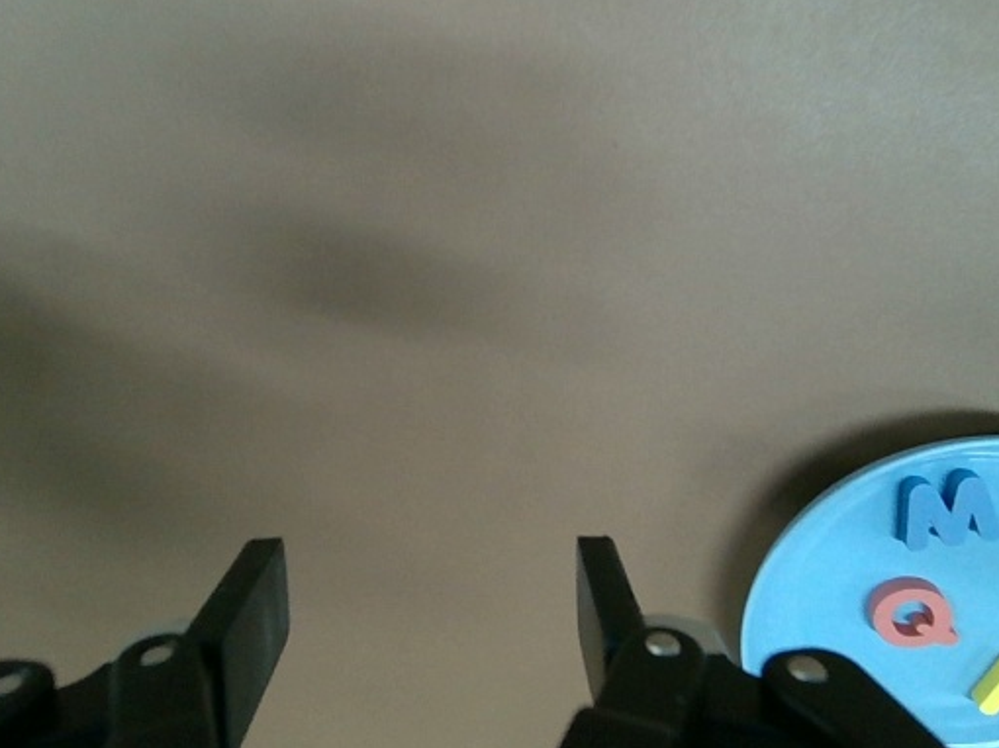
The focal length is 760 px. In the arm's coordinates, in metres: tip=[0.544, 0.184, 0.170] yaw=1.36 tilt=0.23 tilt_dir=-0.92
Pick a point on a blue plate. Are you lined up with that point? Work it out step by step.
Blue plate: pixel (896, 580)
Spot straight below the gripper: (510, 314)
Gap right in the picture ≈ 0.172 m
Gap up in the picture ≈ -0.117 m
Picture right, in the arm's axes = (cos(yaw), sin(yaw)) = (cos(1.36), sin(1.36)) = (0.209, 0.978)
Picture up, in the arm's axes = (-sin(yaw), cos(yaw)) = (-0.978, 0.209)
Move = gap right × picture right + gap up × picture up = 0.172 × (0.209, 0.978) + (-0.117) × (-0.978, 0.209) = (0.150, 0.144) m
New position = tip + move = (0.544, 0.184) + (0.150, 0.144) = (0.694, 0.328) m
Length of the move = √(0.150² + 0.144²) = 0.208 m
Lined up (within 0.02 m)? 0.208 ≥ 0.02, so no
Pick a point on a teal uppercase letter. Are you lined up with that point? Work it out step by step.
Teal uppercase letter: pixel (952, 512)
Spot straight below the gripper: (510, 314)
Gap right in the picture ≈ 0.187 m
Gap up in the picture ≈ -0.078 m
Picture right, in the arm's axes = (cos(yaw), sin(yaw)) = (cos(1.36), sin(1.36)) = (0.209, 0.978)
Picture up, in the arm's axes = (-sin(yaw), cos(yaw)) = (-0.978, 0.209)
Move = gap right × picture right + gap up × picture up = 0.187 × (0.209, 0.978) + (-0.078) × (-0.978, 0.209) = (0.115, 0.167) m
New position = tip + move = (0.544, 0.184) + (0.115, 0.167) = (0.659, 0.351) m
Length of the move = √(0.115² + 0.167²) = 0.203 m
Lined up (within 0.02 m)? 0.203 ≥ 0.02, so no
